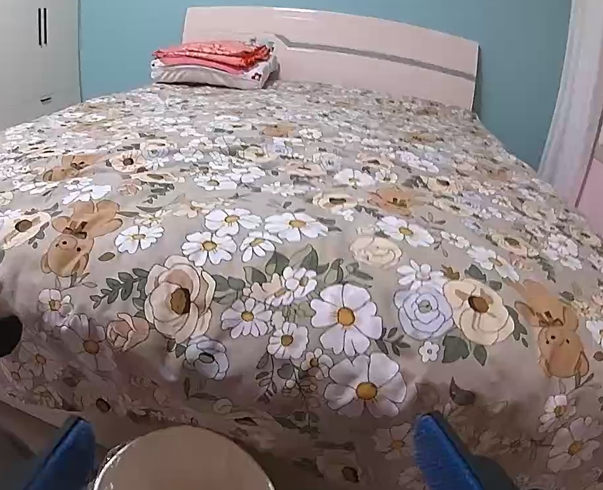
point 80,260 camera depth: 43.0 cm.
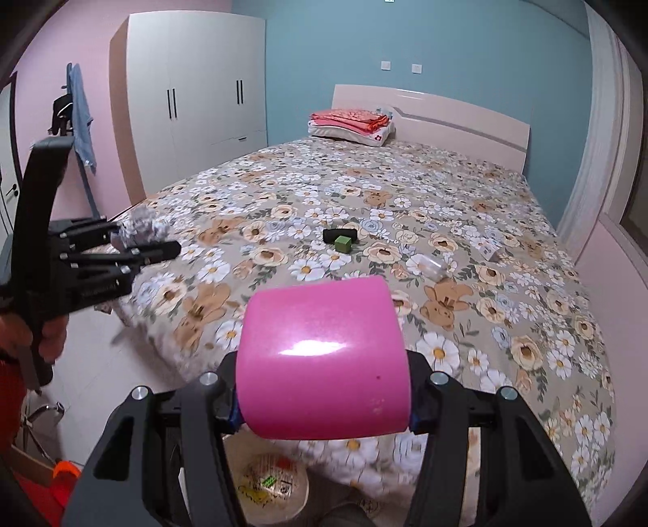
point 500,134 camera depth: 139.5 cm.
